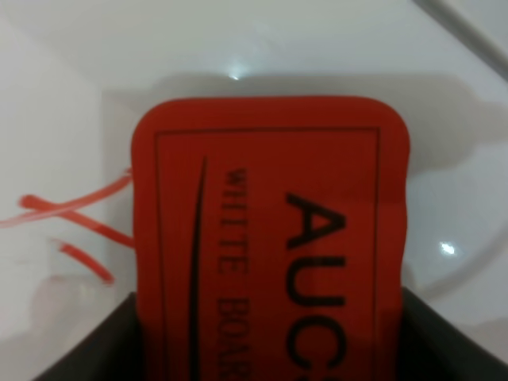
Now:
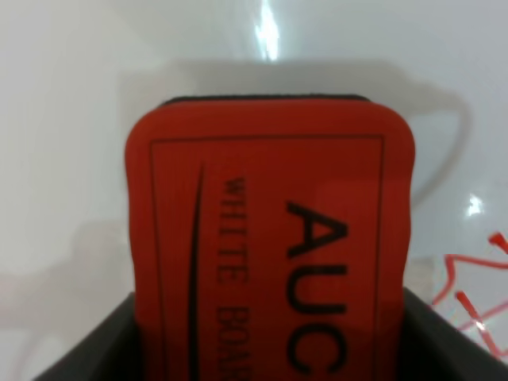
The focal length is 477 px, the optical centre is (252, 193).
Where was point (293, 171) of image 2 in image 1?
moved
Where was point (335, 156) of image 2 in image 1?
moved
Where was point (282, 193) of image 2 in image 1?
moved
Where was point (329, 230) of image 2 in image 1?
moved
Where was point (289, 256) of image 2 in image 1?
moved
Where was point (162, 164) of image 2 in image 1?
moved
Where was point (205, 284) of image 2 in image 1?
moved
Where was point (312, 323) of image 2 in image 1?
moved
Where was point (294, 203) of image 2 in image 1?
moved
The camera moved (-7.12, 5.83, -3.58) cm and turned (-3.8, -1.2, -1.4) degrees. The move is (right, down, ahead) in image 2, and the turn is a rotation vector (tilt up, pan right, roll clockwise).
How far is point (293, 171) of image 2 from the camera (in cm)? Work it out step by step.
Match in image 1: it moved, so can't triangulate
Estimated depth ≈ 8.9 cm
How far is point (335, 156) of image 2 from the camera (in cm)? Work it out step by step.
Match in image 1: it moved, so can't triangulate
Estimated depth ≈ 8.9 cm
